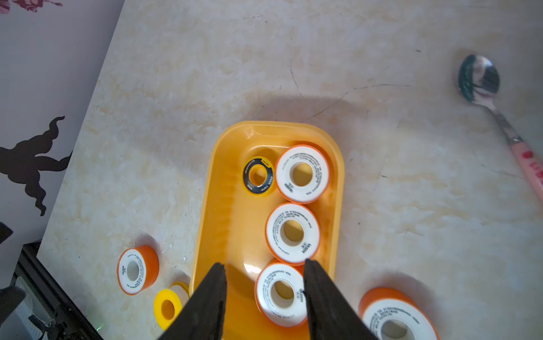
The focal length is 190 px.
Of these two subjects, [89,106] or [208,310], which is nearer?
[208,310]

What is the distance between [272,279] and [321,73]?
278mm

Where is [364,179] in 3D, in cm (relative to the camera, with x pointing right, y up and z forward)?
(12.9, -1.9, 24.7)

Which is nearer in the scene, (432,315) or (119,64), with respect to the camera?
(432,315)

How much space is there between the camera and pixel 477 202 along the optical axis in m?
0.21

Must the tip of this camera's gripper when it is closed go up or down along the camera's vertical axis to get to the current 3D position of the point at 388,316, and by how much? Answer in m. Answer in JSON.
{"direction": "down", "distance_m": 0.101}

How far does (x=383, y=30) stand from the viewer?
26.1cm

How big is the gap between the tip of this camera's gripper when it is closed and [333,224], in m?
0.12

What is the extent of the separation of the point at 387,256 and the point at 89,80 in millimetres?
722

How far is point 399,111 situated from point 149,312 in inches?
19.55

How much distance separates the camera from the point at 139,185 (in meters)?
0.38

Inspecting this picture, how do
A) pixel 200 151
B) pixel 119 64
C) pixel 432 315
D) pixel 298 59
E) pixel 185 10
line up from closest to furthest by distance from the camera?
pixel 432 315
pixel 298 59
pixel 200 151
pixel 185 10
pixel 119 64

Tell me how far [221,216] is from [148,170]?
201 mm

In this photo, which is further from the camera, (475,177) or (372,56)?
(372,56)

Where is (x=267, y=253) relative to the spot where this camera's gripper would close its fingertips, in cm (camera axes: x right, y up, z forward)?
(0.3, -7.0, 18.2)

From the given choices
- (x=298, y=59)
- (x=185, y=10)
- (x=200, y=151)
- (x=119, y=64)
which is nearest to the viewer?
(x=298, y=59)

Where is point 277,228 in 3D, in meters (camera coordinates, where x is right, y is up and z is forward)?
(0.016, -0.080, 0.254)

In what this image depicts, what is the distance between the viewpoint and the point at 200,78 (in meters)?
0.36

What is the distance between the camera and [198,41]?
1.214 ft

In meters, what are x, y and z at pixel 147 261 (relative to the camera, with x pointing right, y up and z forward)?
(-0.201, -0.155, 0.326)

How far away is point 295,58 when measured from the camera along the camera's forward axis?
300 mm

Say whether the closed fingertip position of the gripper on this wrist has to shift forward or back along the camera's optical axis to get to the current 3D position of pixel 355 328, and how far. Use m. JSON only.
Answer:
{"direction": "back", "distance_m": 0.039}

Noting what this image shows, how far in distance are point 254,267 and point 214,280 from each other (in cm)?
22.3

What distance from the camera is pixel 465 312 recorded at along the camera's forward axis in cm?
20.0

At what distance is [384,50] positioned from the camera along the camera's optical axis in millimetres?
258

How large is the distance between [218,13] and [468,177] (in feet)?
1.48

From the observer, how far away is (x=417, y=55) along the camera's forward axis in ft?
0.80
